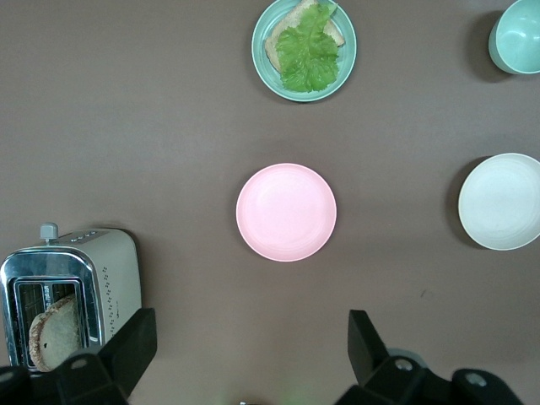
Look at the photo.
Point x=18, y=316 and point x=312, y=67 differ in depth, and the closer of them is point x=18, y=316.
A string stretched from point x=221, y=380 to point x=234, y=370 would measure 3.7 cm.
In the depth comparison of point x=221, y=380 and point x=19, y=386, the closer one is point x=19, y=386.
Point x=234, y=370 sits 70.9 cm from the camera.
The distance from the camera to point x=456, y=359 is 71.4 cm.
